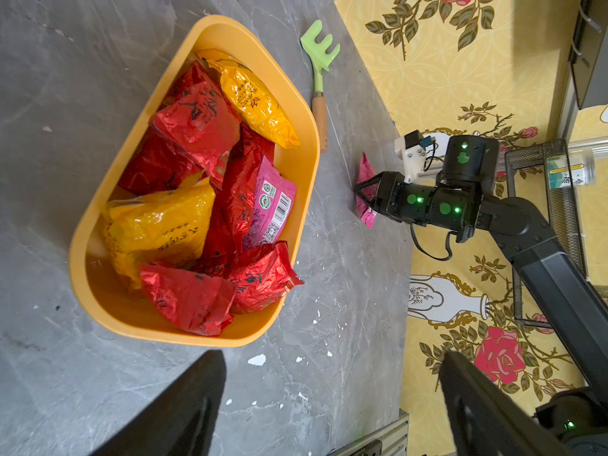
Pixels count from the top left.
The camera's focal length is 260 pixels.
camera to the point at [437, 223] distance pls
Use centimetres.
36.2 centimetres.
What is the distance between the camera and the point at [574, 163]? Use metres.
0.556 metres.
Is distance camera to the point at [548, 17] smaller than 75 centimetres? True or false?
True.
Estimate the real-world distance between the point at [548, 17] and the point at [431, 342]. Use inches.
29.9 inches.
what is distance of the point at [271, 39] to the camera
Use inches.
13.6 inches.
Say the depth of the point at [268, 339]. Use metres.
0.329 metres.
